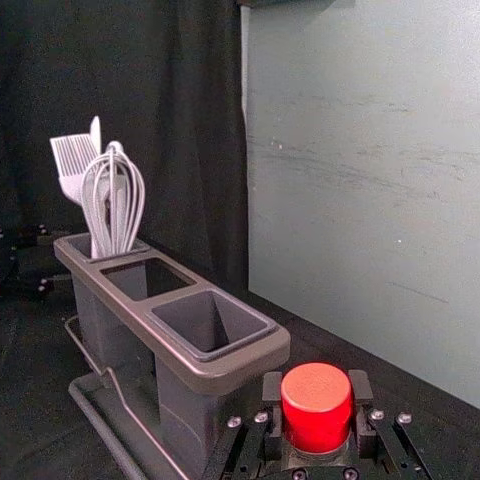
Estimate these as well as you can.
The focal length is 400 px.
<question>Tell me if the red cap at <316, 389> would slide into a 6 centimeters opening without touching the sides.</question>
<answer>yes</answer>
